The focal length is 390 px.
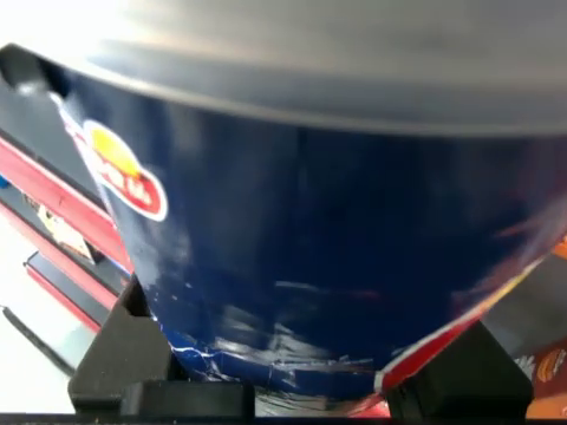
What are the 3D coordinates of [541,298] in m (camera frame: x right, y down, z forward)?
(0.196, 0.065, 0.310)

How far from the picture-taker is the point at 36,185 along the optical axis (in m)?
0.357

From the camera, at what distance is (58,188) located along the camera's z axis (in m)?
0.340

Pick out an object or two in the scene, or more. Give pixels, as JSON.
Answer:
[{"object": "tube", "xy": [349, 236]}]

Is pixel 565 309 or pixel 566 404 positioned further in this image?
pixel 565 309

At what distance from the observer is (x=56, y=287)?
1093mm

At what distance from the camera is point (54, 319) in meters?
1.129

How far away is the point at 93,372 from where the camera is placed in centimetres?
6.7

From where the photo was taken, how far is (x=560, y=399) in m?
0.195

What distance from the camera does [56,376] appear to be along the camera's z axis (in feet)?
3.463

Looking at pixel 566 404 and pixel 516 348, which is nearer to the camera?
pixel 566 404

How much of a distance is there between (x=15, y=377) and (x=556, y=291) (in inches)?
51.18

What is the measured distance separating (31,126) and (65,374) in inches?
37.73

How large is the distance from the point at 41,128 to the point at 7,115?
4.8cm

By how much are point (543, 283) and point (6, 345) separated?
1.342 m

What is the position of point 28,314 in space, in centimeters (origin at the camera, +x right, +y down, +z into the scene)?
(-79.6, 32.0, 113.0)

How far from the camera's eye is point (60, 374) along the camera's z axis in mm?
1058
